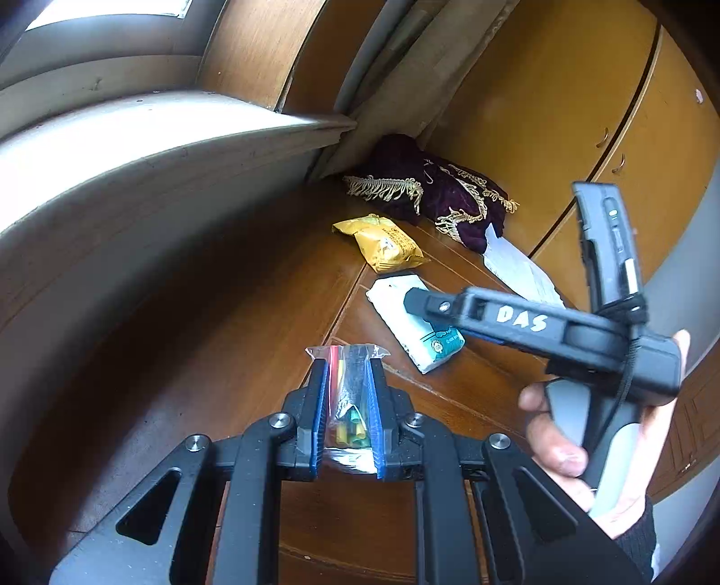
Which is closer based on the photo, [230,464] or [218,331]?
[230,464]

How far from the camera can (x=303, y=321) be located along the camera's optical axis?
0.574 feet

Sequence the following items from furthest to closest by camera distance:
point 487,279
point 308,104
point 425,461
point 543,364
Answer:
point 487,279, point 543,364, point 308,104, point 425,461

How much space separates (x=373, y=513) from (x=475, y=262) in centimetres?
36.8

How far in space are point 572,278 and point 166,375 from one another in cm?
86.3

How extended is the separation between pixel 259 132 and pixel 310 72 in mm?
88

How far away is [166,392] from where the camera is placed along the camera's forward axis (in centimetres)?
10.6

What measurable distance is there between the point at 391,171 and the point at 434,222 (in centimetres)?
12.0

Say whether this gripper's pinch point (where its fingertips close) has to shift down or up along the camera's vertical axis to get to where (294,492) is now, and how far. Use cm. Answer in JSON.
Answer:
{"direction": "down", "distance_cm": 5.5}

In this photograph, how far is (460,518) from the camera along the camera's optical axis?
4.0 centimetres

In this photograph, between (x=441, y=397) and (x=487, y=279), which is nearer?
(x=441, y=397)

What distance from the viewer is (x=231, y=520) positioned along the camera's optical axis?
3.9 centimetres

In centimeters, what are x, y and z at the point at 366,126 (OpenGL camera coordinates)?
(2.5, 21.0, -30.1)

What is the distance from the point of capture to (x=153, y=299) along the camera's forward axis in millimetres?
134

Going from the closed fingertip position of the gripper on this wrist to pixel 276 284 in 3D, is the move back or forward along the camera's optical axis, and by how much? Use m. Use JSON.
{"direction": "forward", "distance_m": 0.056}

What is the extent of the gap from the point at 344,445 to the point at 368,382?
28mm

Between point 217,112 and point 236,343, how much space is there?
0.448ft

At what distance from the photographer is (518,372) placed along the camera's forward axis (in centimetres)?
24.3

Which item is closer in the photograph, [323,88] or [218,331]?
[218,331]

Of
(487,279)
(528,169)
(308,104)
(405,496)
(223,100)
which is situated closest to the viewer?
(405,496)

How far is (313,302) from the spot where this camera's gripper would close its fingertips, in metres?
0.070

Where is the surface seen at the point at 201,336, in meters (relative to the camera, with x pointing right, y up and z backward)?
(-0.079, -0.022, -0.136)

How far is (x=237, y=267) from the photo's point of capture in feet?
0.593

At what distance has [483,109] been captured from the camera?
460 mm

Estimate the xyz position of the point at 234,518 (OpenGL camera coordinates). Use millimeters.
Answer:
(-23, -46, -40)

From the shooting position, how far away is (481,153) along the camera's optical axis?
1.716 ft

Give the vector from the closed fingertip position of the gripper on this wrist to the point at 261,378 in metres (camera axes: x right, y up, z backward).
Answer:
(-0.044, -0.008, -0.006)
